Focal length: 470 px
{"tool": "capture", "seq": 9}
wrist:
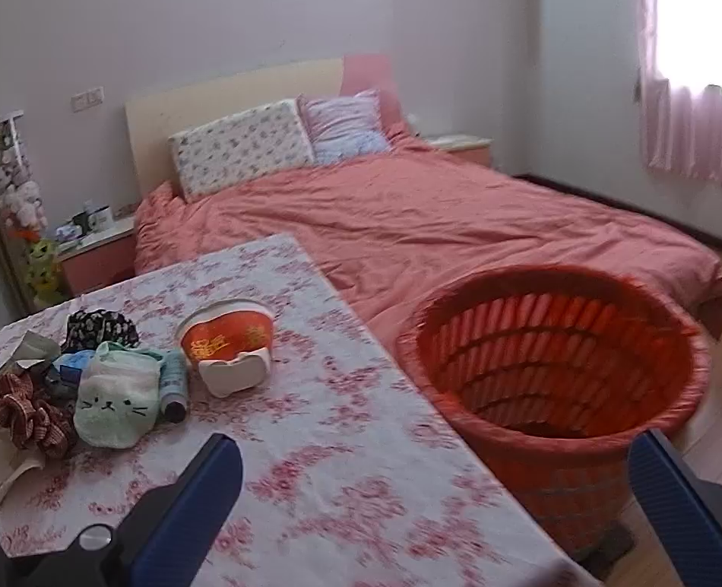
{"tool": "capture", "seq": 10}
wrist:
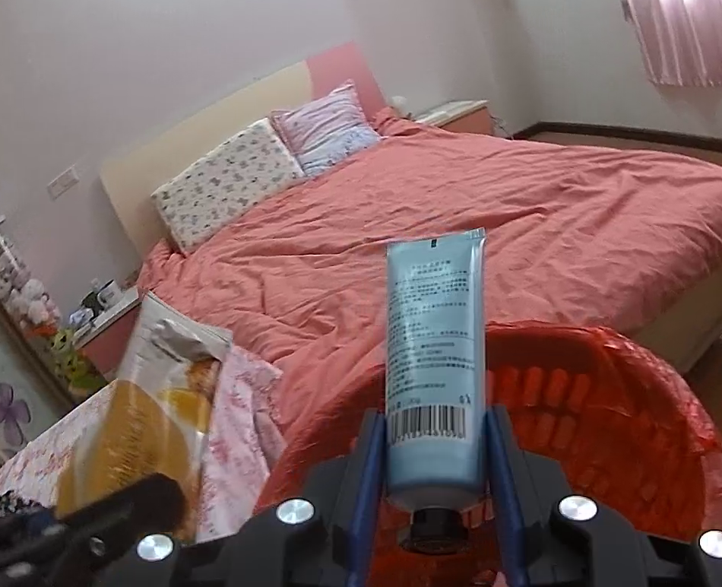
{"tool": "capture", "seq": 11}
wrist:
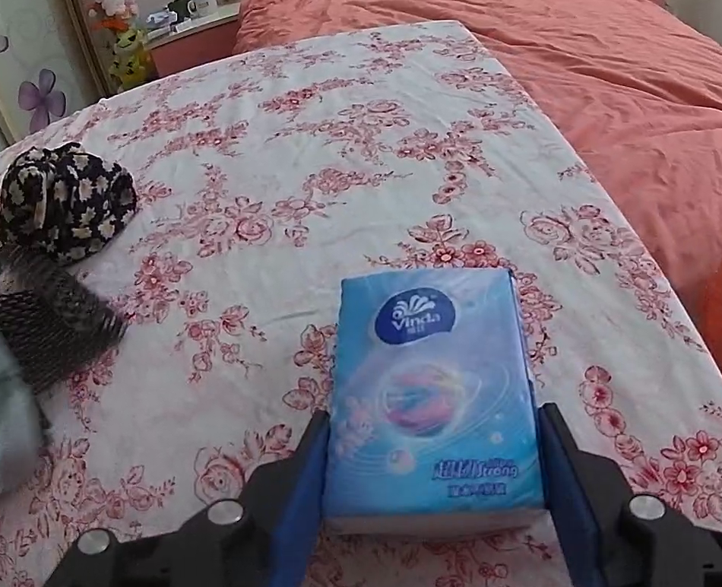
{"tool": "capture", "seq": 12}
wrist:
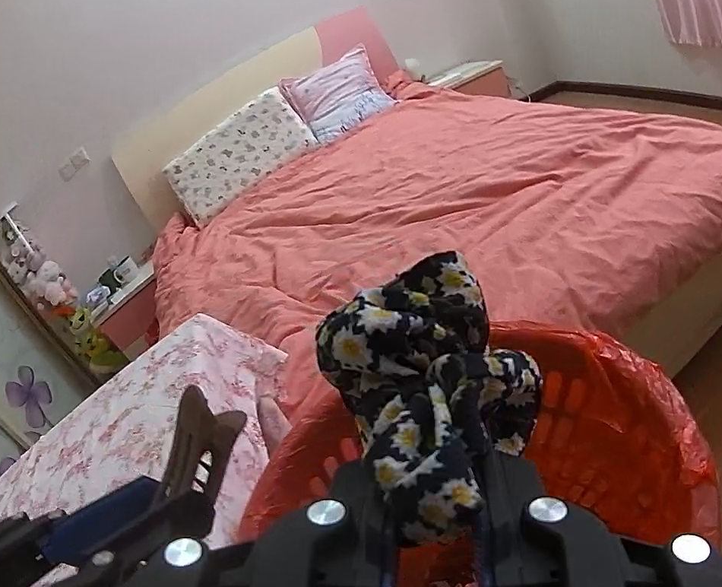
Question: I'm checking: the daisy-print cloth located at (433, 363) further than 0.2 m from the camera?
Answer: no

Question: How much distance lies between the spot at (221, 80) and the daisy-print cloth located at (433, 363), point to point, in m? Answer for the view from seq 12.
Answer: Close to 2.322 m.

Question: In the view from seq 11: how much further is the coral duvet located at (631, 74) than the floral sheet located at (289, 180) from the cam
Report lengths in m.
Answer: The coral duvet located at (631, 74) sits 0.593 m further back.

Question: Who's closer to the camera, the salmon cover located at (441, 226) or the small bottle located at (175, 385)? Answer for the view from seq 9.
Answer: Going with the small bottle.

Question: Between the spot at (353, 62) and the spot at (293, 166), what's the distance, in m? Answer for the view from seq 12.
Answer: About 0.669 m, straight-line.

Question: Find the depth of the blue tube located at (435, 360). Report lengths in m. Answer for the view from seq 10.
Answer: 0.128 m from the camera.

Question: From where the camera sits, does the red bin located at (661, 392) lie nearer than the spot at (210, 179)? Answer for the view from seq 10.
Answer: yes

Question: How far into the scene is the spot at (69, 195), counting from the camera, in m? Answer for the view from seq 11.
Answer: 0.180 m from the camera.

